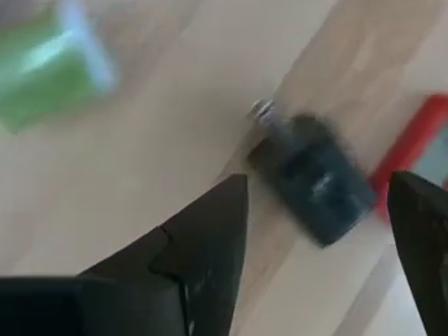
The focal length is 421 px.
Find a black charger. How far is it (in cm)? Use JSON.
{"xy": [315, 186], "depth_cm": 14.8}
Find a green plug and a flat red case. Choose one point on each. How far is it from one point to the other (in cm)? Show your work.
Green plug: pixel (37, 69), depth ≈ 11.6 cm
Flat red case: pixel (431, 147), depth ≈ 19.0 cm
Gap in the image plane ≈ 13.8 cm
Depth gap = 19.0 − 11.6 = 7.4 cm
Straight-line distance = √(gap in the image plane² + depth gap²) = √(13.8² + 7.4²) = 15.7 cm
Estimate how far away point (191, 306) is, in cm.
6.0
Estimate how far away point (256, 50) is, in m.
0.168
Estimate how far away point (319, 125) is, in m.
0.154
